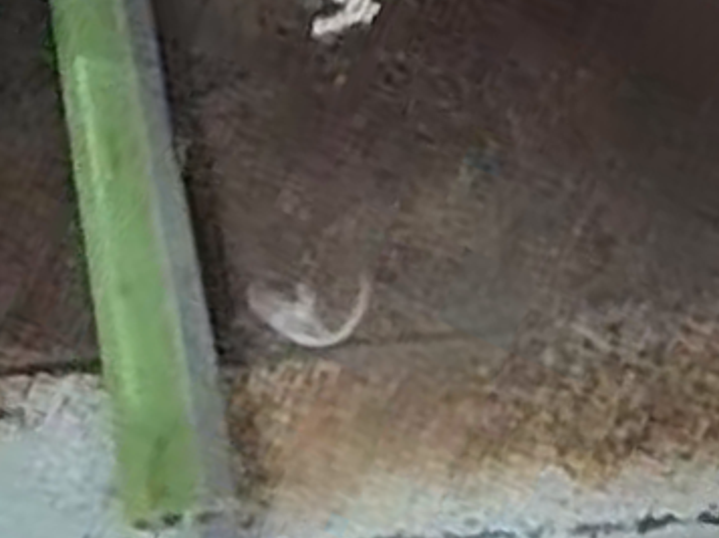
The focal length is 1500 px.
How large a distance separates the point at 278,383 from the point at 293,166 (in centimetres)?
5.7

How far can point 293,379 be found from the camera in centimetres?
34.3

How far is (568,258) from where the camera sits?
35.4 cm

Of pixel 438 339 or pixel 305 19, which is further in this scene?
pixel 305 19

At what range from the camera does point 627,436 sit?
333 mm

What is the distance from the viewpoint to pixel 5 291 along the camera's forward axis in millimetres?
361

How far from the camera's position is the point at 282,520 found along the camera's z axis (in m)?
0.330

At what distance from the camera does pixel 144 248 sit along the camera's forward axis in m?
0.346

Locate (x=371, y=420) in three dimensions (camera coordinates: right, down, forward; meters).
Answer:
(0.003, 0.034, 0.339)

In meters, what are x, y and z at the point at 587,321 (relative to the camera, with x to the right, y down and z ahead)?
(0.053, 0.012, 0.346)

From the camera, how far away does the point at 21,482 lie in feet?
1.108

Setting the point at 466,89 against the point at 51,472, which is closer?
the point at 51,472

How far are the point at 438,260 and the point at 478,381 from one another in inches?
1.27

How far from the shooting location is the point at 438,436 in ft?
1.105

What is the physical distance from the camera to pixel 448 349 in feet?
1.134

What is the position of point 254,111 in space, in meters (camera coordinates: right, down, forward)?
(-0.026, -0.039, 0.373)

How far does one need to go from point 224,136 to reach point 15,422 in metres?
0.084

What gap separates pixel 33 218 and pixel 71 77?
3.6 cm

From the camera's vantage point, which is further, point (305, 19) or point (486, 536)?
point (305, 19)

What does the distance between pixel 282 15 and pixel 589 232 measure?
0.099m
